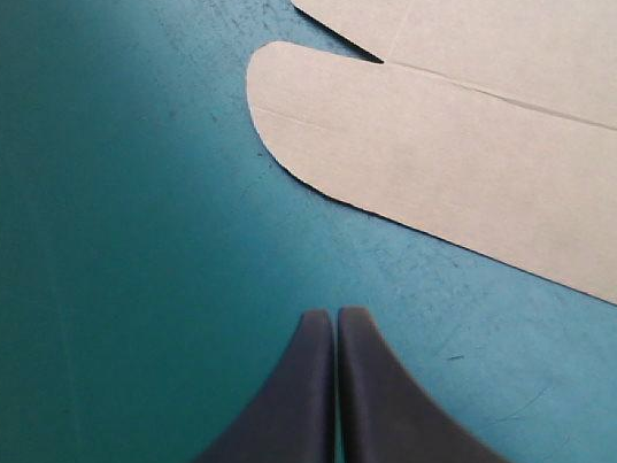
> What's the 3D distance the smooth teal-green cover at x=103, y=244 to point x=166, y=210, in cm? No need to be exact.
5 centimeters
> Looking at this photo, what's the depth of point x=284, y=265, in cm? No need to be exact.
36 centimeters
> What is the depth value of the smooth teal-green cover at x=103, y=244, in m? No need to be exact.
0.40 meters
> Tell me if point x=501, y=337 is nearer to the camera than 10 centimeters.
nope
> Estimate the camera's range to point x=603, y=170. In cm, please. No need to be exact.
32 centimeters
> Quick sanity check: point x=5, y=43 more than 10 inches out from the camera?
yep
